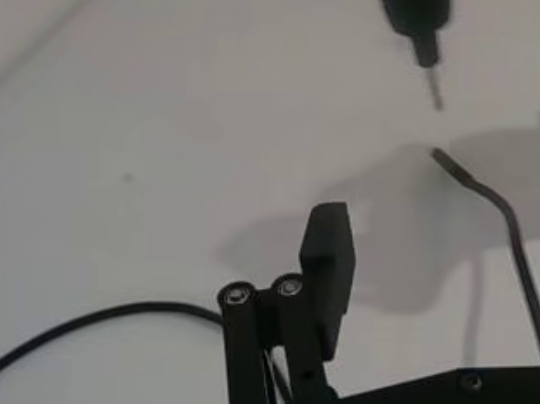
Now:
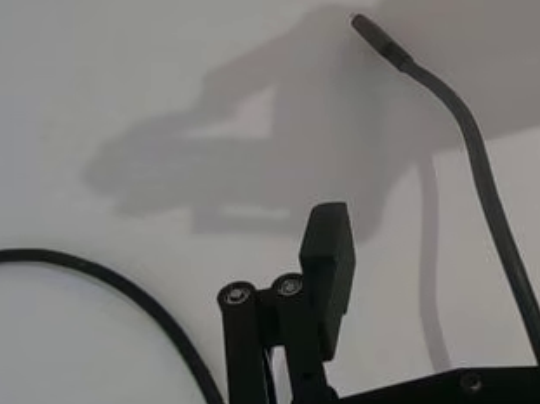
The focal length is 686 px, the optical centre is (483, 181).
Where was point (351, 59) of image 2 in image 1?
[428, 180]
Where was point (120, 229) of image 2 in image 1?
hidden
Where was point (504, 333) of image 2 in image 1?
hidden
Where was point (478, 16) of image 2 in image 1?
[525, 155]
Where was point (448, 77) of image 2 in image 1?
[499, 196]
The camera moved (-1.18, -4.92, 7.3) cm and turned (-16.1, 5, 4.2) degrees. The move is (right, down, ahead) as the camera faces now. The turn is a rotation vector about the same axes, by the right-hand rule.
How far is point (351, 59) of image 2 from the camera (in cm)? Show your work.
Match in image 1: (428, 180)
Lens distortion: small
With the camera's turn undone = (428, 180) rotated by (16.1, -5, -4.2) degrees = (356, -13)
Shift in y = -13 - 59 = -72 px
Pixels from centre = -13 - 181 = -194 px
Depth = (focal length * move down - pixels from centre * move ahead) / shift = (686 * (-4.92) - (-194) * 7.3) / (-72) = (-3375.12 - (-1416.2)) / (-72) = -1958.92 / (-72) = 27.2 cm
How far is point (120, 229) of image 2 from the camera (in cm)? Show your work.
Match in image 1: hidden, so can't triangulate
Depth by eye ≈ 26.3 cm
